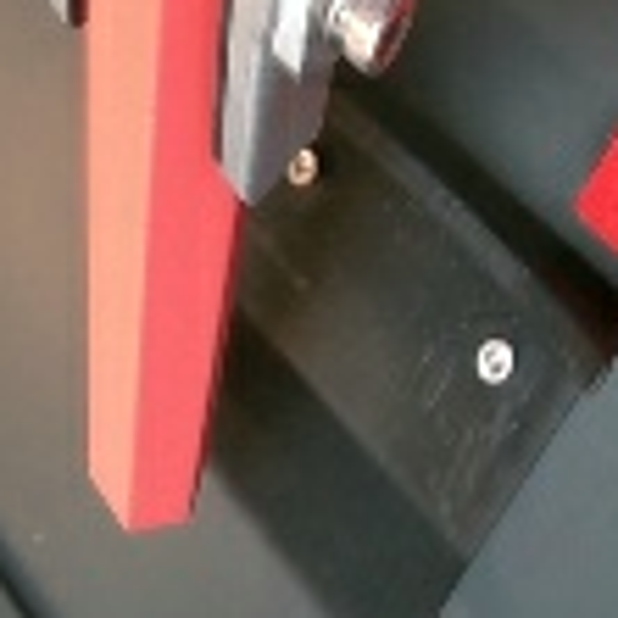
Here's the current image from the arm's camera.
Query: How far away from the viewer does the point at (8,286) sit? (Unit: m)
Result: 0.361 m
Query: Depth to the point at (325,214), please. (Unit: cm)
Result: 29.5 cm
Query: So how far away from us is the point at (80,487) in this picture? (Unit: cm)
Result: 35.6 cm
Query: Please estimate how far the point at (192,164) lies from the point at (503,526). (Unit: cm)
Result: 17.9 cm
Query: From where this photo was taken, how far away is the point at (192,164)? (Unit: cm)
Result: 14.8 cm
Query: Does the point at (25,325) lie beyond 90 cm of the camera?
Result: No
